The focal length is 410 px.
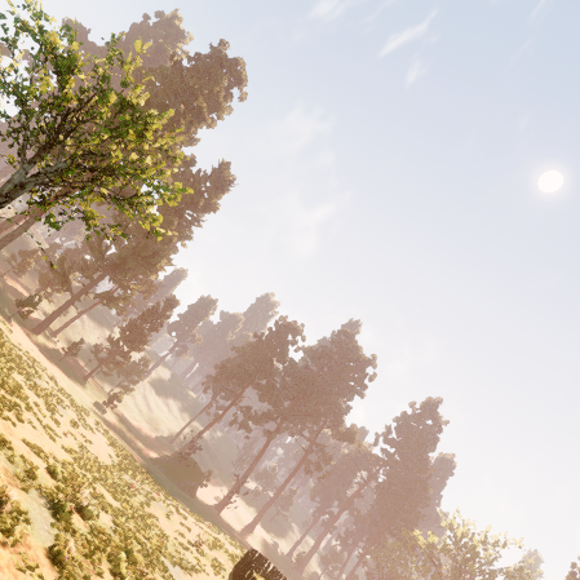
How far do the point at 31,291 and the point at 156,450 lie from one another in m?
33.0

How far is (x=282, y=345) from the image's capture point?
2560 inches

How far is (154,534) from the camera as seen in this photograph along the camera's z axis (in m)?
18.3

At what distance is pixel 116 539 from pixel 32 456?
11.9 ft

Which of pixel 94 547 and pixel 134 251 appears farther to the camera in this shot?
pixel 134 251

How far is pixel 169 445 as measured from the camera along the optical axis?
70.9 meters

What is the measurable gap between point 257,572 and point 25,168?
25.3 meters

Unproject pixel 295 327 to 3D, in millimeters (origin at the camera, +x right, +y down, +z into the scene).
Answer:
(605, 6352, 68963)

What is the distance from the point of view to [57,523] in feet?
30.7

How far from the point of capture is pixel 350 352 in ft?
242

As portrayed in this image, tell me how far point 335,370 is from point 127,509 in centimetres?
5349

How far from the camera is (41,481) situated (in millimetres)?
10707

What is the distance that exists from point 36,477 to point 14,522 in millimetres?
2885

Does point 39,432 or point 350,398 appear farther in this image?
point 350,398

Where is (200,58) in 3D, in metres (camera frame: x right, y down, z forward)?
(-12.10, -30.70, 55.72)

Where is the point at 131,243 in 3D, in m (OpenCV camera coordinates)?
(-18.75, -5.40, 47.30)

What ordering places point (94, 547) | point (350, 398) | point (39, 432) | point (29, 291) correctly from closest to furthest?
point (94, 547) < point (39, 432) < point (29, 291) < point (350, 398)

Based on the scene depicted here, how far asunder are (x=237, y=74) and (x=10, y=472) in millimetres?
57925

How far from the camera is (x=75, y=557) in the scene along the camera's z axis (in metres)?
8.60

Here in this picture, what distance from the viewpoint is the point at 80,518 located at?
11007 millimetres

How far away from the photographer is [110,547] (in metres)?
11.1

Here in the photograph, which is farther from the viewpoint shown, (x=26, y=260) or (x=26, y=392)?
(x=26, y=260)

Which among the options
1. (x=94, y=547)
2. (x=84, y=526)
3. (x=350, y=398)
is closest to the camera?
(x=94, y=547)
